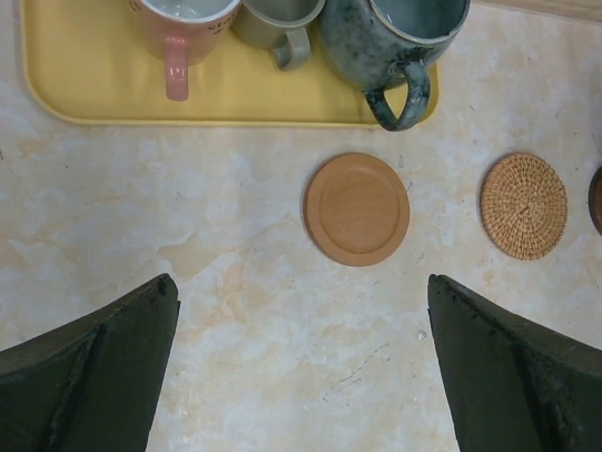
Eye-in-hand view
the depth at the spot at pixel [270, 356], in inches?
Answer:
Roughly 12.7 in from the viewpoint.
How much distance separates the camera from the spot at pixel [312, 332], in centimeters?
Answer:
Depth: 33.3 cm.
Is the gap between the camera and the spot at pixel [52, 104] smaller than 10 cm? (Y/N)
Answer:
N
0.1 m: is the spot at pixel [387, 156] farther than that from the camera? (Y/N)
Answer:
Y
